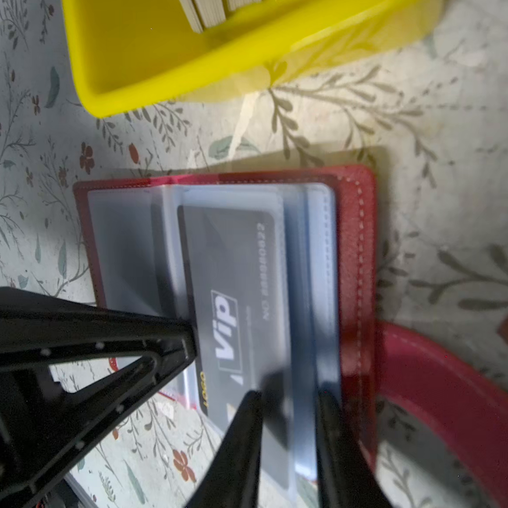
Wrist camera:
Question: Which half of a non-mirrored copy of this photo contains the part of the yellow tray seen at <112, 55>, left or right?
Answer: left

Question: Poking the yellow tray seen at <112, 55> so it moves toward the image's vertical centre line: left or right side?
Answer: left

